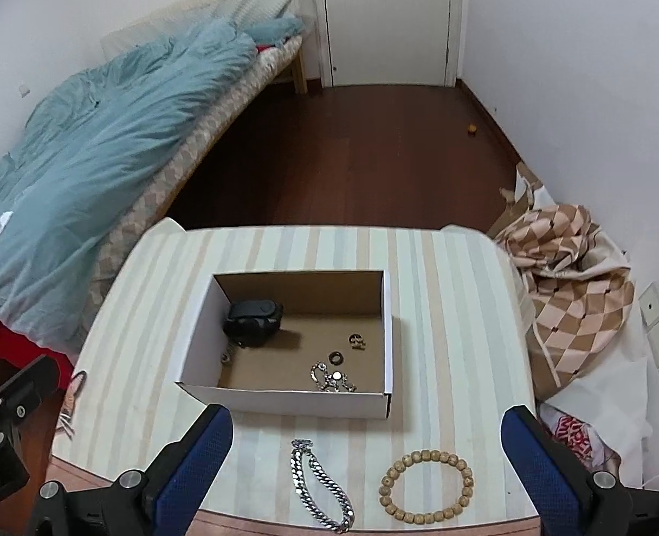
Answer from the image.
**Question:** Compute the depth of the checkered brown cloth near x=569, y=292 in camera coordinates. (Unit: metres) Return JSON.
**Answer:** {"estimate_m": 0.620}

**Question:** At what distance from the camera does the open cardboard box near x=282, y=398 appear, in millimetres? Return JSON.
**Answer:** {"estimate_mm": 250}

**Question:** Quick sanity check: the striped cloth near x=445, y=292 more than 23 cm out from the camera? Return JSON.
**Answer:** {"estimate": true}

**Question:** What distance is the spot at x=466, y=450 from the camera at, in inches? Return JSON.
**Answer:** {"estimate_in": 9.7}

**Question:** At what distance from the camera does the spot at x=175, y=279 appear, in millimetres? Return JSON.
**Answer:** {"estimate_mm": 432}

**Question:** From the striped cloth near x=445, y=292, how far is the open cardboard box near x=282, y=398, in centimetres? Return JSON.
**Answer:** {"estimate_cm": 21.8}

